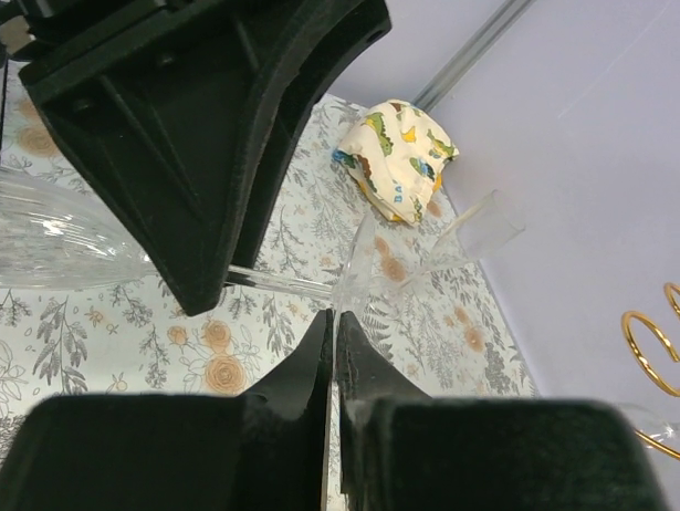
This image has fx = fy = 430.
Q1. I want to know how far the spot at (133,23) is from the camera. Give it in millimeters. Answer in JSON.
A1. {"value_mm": 107}

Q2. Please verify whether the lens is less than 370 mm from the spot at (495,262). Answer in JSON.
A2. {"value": false}

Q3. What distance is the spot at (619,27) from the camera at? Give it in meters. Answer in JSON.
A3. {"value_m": 0.664}

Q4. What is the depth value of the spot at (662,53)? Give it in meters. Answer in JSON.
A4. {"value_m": 0.617}

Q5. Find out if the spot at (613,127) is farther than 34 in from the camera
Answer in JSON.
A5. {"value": false}

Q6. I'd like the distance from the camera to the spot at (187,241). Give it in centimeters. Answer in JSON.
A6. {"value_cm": 13.9}

